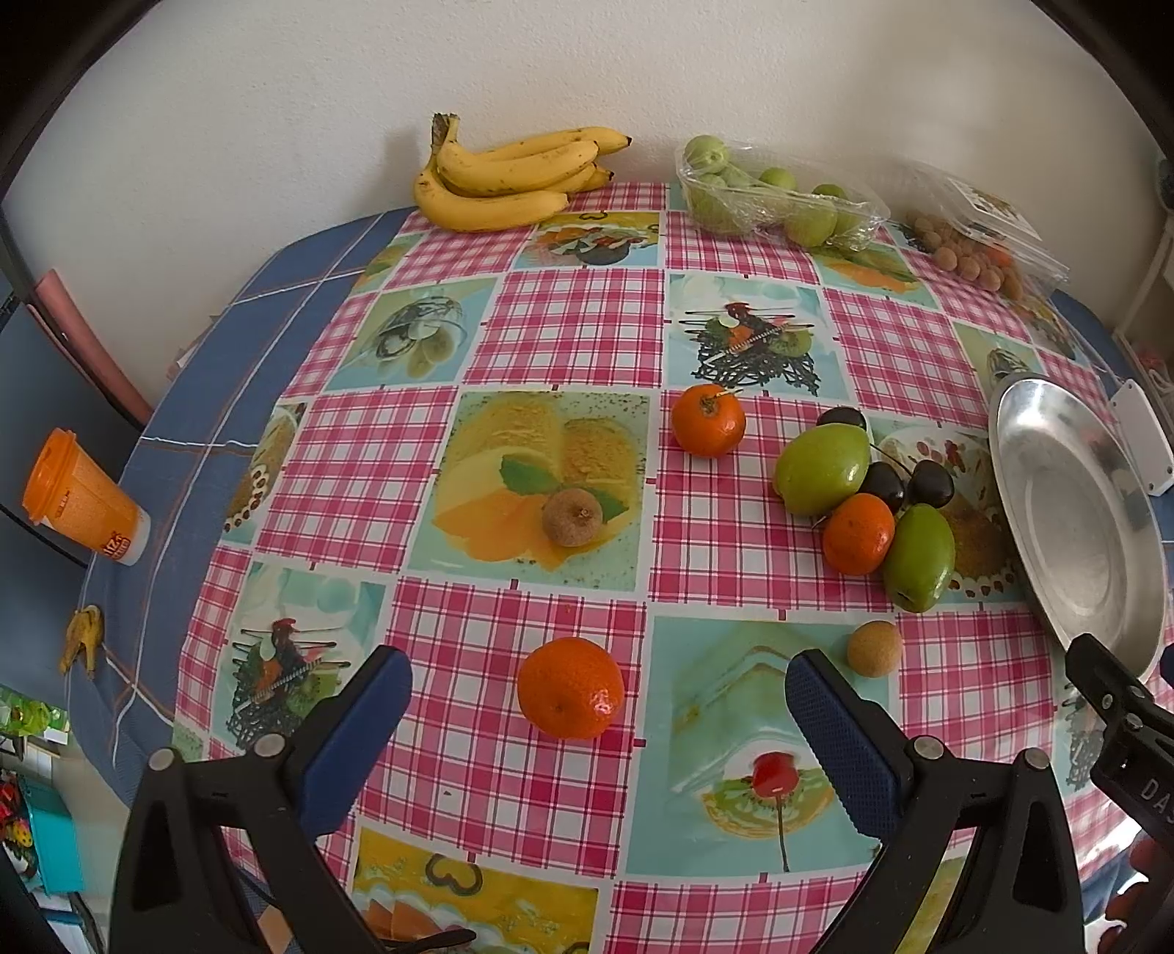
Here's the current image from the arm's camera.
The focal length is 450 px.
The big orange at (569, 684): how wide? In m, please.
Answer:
Approximately 0.039 metres.
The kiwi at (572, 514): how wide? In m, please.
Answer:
Approximately 0.026 metres.
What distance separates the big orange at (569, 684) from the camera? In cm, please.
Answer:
14.9 centimetres.
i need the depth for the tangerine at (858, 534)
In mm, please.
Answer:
Close to 166 millimetres.
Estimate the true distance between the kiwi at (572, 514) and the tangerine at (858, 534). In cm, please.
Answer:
About 12.3 centimetres apart.
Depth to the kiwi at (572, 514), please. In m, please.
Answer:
Roughly 0.192 metres.
